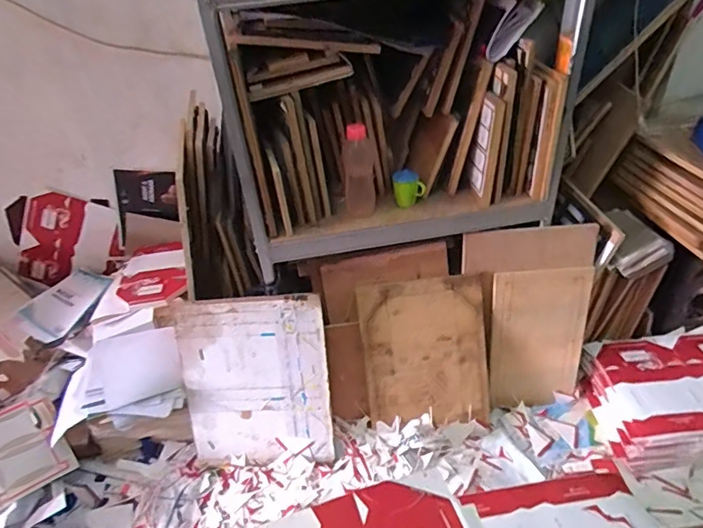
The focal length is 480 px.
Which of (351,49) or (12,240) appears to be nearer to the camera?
(351,49)

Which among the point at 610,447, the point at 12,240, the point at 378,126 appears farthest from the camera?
the point at 12,240

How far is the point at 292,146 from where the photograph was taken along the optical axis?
125.2 cm

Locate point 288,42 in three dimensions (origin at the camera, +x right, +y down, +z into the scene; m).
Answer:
(-0.164, -0.573, 1.241)

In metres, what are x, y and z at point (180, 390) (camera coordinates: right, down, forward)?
(-0.565, 0.416, 1.576)

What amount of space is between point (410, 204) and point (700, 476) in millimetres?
1240

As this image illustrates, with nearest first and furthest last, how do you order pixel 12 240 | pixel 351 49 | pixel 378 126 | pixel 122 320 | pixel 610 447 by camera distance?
pixel 351 49 → pixel 378 126 → pixel 610 447 → pixel 122 320 → pixel 12 240

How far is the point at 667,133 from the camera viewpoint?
1501 mm

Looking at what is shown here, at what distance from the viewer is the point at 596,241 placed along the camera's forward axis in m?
1.517

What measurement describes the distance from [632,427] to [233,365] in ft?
4.177

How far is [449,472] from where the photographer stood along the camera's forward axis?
1.560 m

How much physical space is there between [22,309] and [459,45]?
1.897 metres

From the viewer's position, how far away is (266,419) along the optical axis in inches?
63.14

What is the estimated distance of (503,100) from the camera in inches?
50.49

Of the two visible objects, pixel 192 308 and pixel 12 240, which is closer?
pixel 192 308

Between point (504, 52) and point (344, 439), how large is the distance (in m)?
1.264

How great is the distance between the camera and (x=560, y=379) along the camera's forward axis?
5.599 feet

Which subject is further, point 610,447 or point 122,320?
point 122,320

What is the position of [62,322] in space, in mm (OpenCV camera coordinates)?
(-1162, 235, 1909)

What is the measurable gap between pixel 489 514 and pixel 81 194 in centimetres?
183.9

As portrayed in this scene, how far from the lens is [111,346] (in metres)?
1.706

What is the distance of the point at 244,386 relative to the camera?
1576 mm

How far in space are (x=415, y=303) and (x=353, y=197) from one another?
39.8 centimetres
